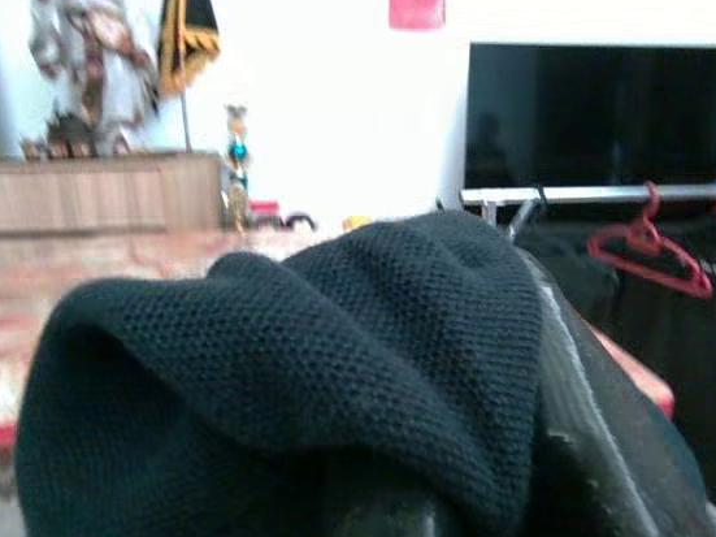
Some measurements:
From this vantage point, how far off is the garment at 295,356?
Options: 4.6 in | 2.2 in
2.2 in

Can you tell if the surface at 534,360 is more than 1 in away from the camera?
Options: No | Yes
Yes

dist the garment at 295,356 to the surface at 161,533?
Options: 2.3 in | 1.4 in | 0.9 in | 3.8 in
1.4 in

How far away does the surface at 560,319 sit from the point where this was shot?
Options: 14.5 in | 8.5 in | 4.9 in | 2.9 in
2.9 in

